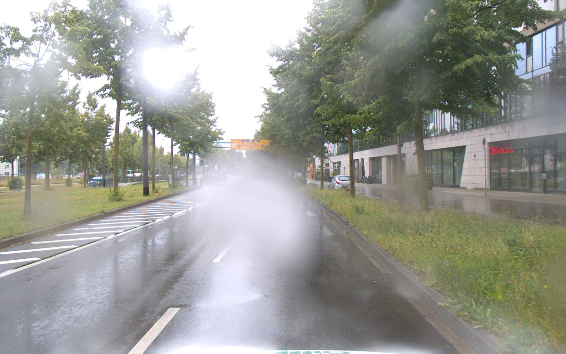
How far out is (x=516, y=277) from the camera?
587 centimetres

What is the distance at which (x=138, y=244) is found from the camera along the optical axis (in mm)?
10839

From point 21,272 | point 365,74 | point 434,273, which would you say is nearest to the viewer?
point 434,273

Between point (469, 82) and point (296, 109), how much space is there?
71.9ft

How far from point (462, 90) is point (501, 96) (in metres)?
2.23

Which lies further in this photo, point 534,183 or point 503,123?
point 503,123

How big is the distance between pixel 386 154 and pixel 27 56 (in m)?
53.6

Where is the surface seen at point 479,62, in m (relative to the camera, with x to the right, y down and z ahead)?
(5.00, -2.78, 12.42)

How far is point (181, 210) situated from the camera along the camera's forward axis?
818 inches

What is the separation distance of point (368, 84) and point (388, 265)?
343 inches

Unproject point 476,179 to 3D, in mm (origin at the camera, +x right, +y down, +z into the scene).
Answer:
(15249, 398, 38345)

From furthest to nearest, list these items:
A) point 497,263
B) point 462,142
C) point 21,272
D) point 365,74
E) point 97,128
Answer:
point 97,128 > point 462,142 > point 365,74 > point 21,272 > point 497,263

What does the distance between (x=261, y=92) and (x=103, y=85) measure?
46.6 feet

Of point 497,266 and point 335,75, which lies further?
point 335,75

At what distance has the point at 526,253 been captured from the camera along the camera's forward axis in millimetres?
6889

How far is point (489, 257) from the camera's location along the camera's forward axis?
7.52 metres

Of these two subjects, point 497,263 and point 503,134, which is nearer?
point 497,263

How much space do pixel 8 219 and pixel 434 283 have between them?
46.4 ft

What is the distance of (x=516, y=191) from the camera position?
30.4 meters

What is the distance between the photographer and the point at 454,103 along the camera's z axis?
1361 centimetres

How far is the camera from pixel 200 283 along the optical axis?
22.9 ft

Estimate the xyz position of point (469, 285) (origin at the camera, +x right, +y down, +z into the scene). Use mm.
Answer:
(1875, 1088, 4904)

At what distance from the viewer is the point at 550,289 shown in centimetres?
443
